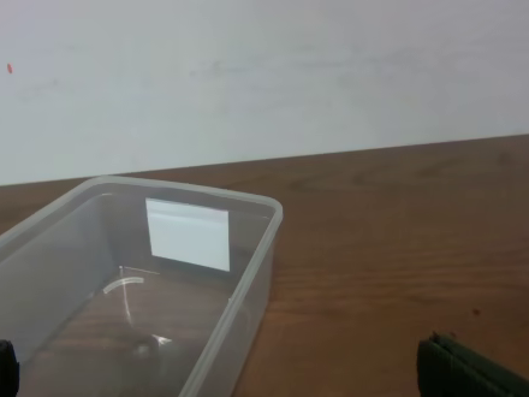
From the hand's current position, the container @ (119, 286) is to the left.
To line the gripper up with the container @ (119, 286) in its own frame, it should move 10.6 centimetres left and 15.3 centimetres down.
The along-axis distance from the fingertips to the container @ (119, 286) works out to 23.6 centimetres.
